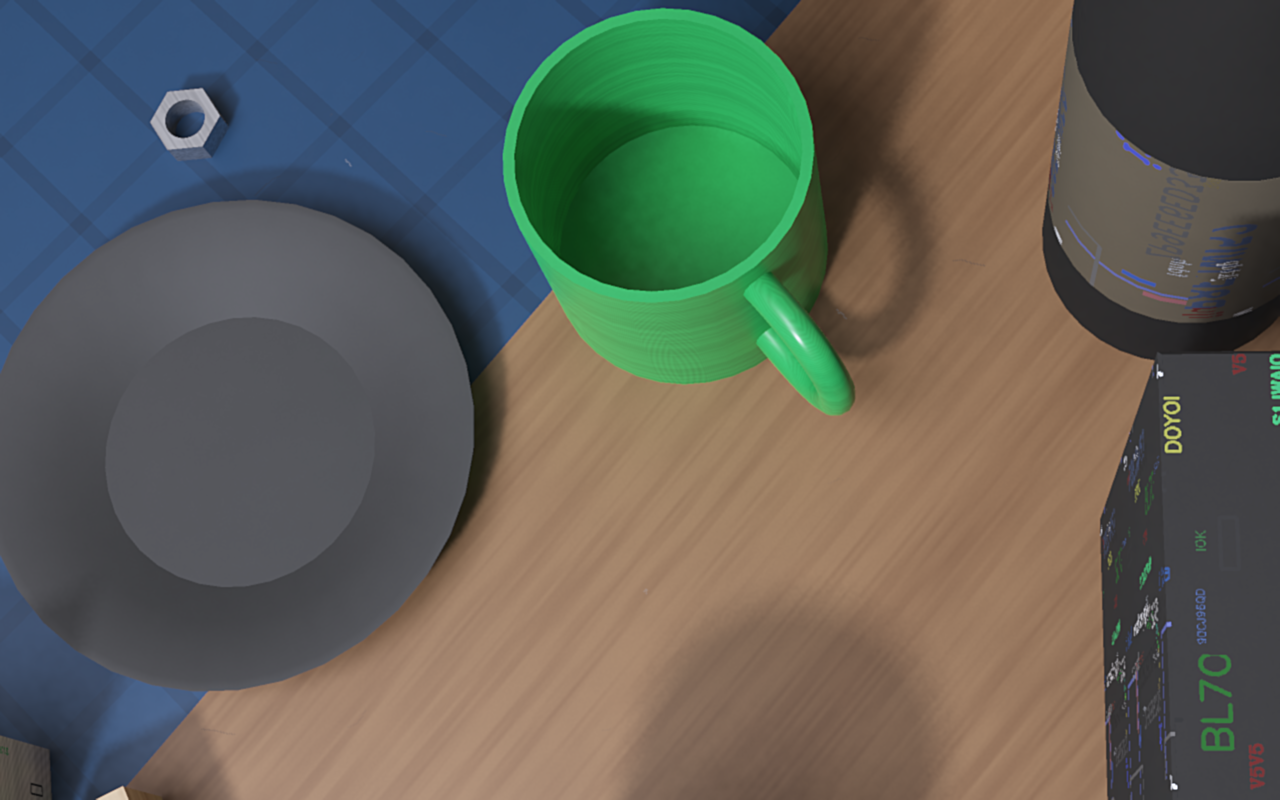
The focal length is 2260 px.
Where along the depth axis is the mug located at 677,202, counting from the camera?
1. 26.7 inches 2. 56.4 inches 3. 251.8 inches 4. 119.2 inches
1. 26.7 inches
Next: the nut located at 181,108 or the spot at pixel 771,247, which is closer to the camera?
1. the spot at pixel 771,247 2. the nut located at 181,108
1. the spot at pixel 771,247
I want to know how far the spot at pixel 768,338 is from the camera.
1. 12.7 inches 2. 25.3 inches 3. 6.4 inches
2. 25.3 inches
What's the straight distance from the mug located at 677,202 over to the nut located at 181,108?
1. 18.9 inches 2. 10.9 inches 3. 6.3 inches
3. 6.3 inches
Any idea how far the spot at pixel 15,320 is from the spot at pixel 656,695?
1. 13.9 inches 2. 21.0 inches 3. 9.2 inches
3. 9.2 inches
